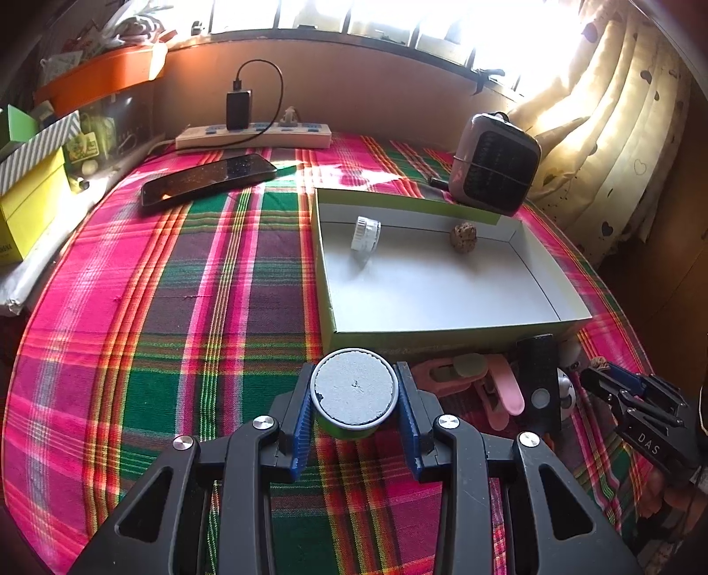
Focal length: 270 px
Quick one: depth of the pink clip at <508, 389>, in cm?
Approximately 13.6 cm.
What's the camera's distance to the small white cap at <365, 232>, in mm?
Approximately 202 mm.
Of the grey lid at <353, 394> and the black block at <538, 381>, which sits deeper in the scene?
The black block.
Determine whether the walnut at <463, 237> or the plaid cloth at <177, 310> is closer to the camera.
The plaid cloth.
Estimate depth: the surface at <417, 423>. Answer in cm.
Approximately 7.7 cm.
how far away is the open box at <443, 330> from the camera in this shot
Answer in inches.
Approximately 5.3 in.
